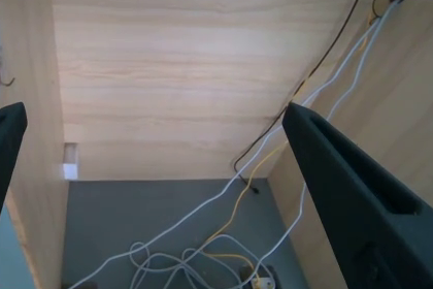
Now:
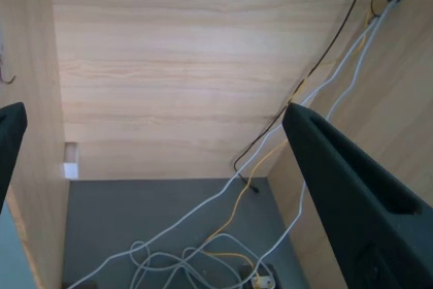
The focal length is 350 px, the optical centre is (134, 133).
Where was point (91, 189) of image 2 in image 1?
[91, 190]
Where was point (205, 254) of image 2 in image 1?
[205, 255]
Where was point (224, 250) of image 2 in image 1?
[224, 251]
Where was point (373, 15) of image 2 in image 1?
[375, 16]
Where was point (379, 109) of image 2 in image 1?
[381, 111]
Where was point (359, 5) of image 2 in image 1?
[360, 6]
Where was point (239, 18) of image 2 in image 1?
[240, 18]
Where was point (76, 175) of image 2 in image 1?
[76, 176]
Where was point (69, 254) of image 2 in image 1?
[69, 255]
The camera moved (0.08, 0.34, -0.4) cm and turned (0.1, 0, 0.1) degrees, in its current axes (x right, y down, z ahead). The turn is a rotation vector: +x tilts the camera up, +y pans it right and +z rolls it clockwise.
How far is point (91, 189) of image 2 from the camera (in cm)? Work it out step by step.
Same point in image 1: (91, 190)
Lens distortion: small
With the camera's turn undone = (91, 190) rotated by (-0.1, 0, -0.1) degrees = (91, 191)
Disparity in y = 191 - 189 = 2 px, too small to triangulate
Depth by eye ≈ 121.3 cm
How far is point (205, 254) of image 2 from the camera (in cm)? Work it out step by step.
Same point in image 1: (205, 255)
Lens distortion: small
With the camera's turn undone = (205, 255) rotated by (-0.1, 0, -0.1) degrees = (205, 256)
Disparity in y = 256 - 254 = 2 px, too small to triangulate
Depth by eye ≈ 111.5 cm
